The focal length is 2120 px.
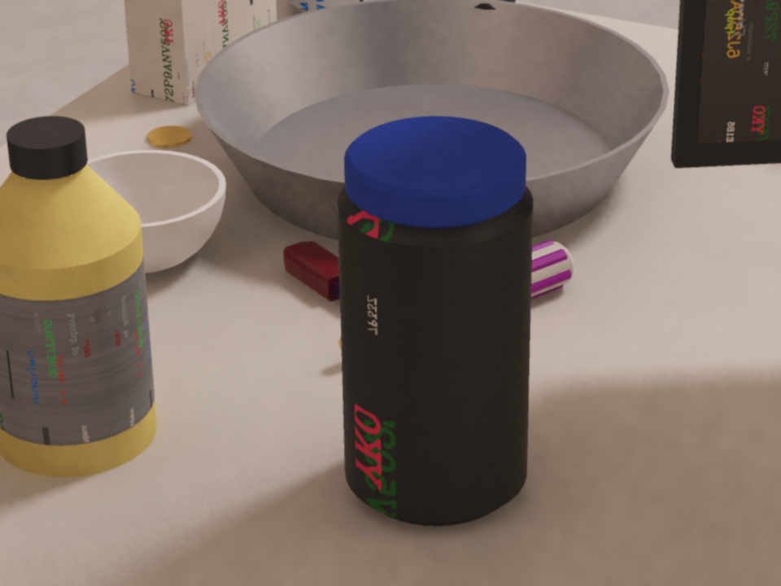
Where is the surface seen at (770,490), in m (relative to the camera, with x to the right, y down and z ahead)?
(0.150, 0.078, 0.836)

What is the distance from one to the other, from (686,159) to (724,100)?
0.031 meters

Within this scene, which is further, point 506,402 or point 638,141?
point 638,141

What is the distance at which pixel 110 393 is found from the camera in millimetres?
838

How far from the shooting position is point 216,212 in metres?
0.985

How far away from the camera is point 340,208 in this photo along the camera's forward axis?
0.776 meters

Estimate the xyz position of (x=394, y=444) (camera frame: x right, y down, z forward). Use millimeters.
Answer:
(2, 57, 796)

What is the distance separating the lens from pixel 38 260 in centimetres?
80.4

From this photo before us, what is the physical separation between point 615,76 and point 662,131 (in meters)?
0.039

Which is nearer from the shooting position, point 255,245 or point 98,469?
point 98,469

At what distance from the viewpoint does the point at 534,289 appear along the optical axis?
959mm

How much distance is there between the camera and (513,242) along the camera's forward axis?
0.765m

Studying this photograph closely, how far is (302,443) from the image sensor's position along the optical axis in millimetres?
869

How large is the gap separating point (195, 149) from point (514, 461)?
36.4 cm

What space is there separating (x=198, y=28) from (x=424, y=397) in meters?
0.430

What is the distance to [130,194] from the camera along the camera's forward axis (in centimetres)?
103.2

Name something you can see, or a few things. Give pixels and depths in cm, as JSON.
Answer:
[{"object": "jar", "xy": [435, 318], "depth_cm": 76.5}, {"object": "pan", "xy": [430, 70], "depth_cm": 117.5}]

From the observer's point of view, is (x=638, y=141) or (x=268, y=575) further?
(x=638, y=141)
